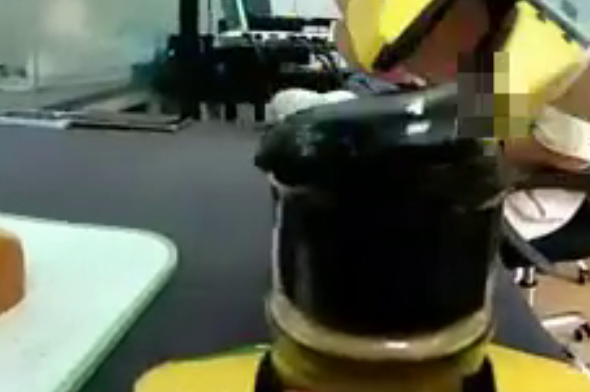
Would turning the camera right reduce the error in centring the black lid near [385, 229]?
Yes.

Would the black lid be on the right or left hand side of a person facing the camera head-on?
Left.

